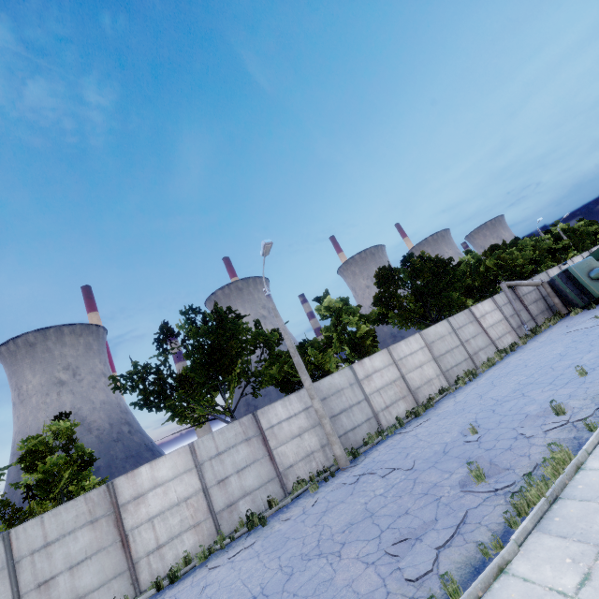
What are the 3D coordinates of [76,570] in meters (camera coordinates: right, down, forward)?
(-7.28, 8.84, 9.77)

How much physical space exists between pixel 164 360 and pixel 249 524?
9.61 m

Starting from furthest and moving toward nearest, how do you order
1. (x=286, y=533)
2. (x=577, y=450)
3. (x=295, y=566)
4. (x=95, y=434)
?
1. (x=95, y=434)
2. (x=286, y=533)
3. (x=295, y=566)
4. (x=577, y=450)

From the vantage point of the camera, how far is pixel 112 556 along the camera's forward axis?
1020 centimetres

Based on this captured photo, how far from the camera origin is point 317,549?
303 inches

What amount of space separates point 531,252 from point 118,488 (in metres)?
36.8

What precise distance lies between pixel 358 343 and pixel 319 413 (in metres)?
5.78

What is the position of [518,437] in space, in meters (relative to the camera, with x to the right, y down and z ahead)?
(6.20, 3.91, 8.49)

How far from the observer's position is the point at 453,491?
738 centimetres

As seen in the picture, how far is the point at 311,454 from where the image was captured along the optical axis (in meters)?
13.8

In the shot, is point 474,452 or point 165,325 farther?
point 165,325

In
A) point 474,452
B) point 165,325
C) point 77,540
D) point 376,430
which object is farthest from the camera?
point 165,325

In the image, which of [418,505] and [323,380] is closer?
[418,505]

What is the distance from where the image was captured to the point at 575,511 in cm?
512

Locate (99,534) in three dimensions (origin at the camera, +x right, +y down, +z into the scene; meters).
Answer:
(-6.86, 8.08, 10.28)

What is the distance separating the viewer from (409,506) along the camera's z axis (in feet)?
25.1

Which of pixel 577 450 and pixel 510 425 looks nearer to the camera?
pixel 577 450

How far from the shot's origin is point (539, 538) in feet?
16.2

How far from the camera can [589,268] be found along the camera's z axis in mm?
21828

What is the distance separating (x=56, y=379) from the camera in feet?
239

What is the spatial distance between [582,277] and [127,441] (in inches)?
3498

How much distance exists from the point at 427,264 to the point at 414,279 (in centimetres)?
228

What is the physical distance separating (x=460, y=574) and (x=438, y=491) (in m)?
2.89
